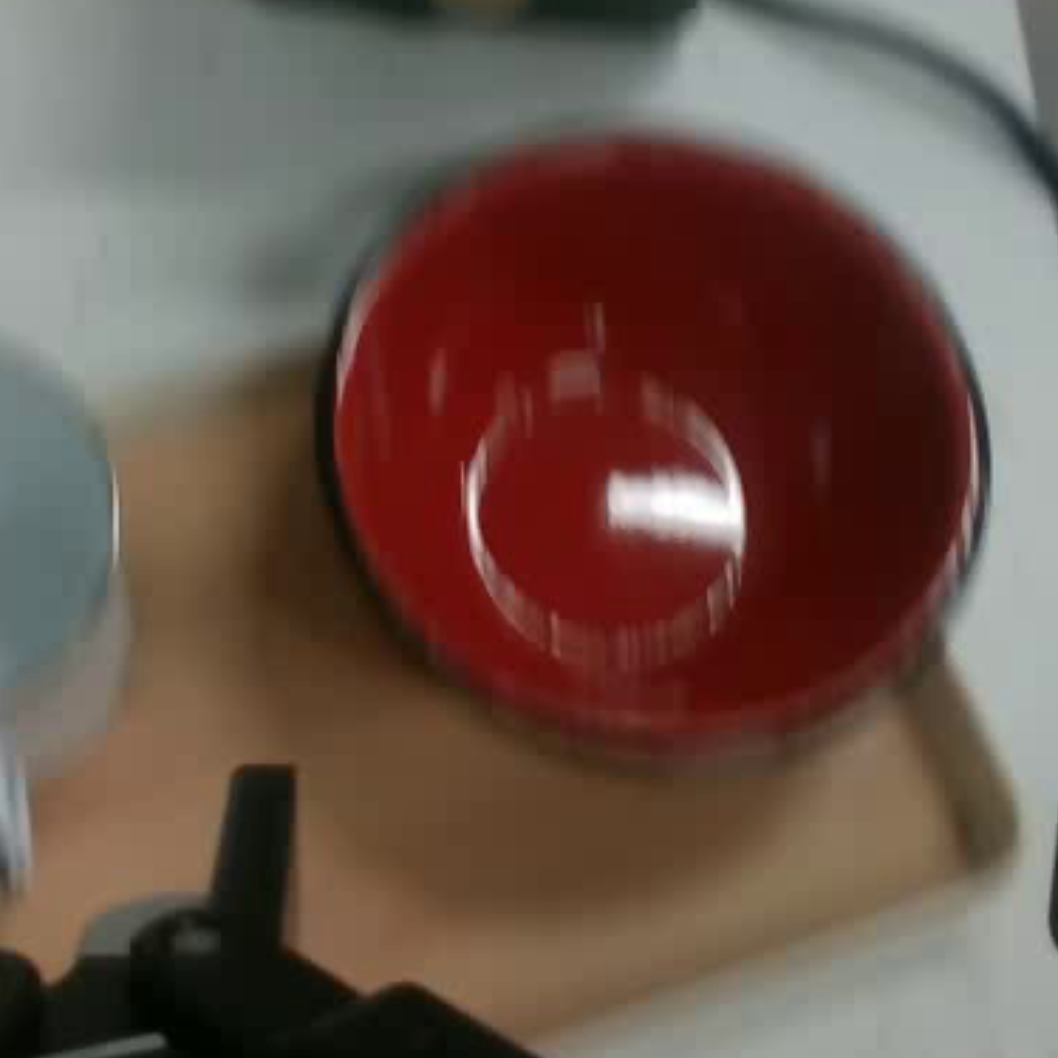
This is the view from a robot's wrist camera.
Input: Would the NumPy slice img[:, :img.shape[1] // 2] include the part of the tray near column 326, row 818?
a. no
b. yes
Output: b
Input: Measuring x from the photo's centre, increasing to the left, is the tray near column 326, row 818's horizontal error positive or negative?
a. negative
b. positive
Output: b
